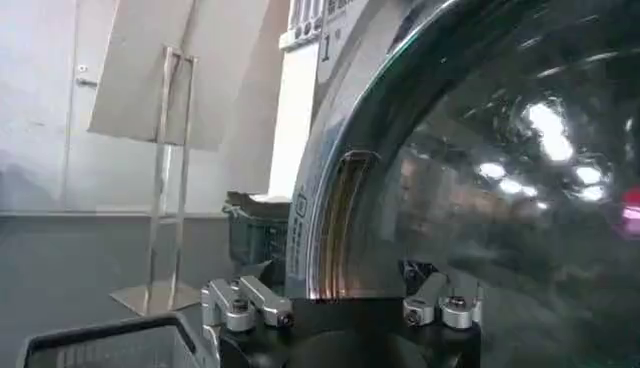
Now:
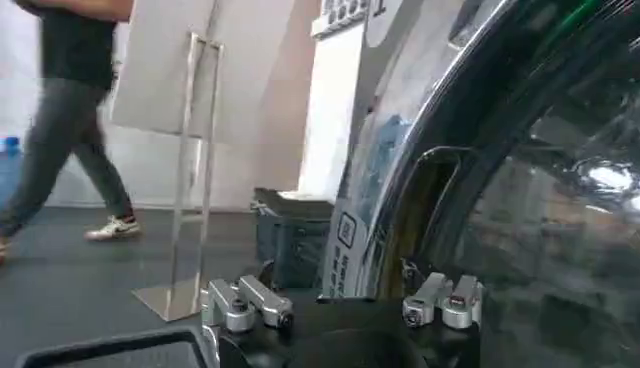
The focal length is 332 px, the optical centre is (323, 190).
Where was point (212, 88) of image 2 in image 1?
[186, 98]
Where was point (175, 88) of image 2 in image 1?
[151, 98]
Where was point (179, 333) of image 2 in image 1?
[164, 319]
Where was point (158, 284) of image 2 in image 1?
[137, 285]
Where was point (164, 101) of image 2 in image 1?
[141, 110]
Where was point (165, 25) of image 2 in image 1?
[142, 40]
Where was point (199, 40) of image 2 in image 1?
[174, 54]
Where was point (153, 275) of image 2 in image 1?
[129, 278]
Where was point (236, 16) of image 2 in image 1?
[208, 31]
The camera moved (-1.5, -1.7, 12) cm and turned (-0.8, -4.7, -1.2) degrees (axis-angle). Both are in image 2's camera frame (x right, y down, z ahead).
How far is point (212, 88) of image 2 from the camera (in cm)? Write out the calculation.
In image 1: (186, 98)
Lens distortion: small
Corrected for the turn = (186, 98) rotated by (0.8, 4.7, 1.2) degrees = (218, 93)
Shift in x = 218 − 212 = 6 px, too small to triangulate
Estimated depth ≈ 125.7 cm
